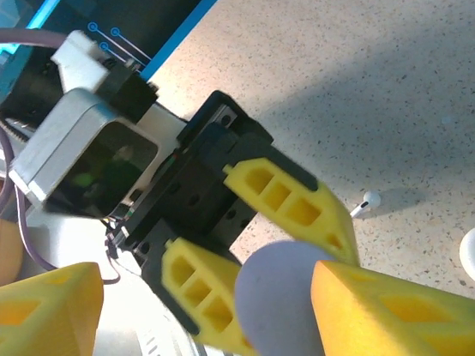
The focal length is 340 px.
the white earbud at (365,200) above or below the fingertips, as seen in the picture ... above
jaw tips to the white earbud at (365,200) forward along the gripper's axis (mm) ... 186
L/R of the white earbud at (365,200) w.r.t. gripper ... right
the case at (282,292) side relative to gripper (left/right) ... right
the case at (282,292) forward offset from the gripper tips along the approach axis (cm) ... 1.3
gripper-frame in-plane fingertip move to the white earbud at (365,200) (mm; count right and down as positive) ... [147, 100]
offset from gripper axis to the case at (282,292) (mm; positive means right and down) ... [26, 21]
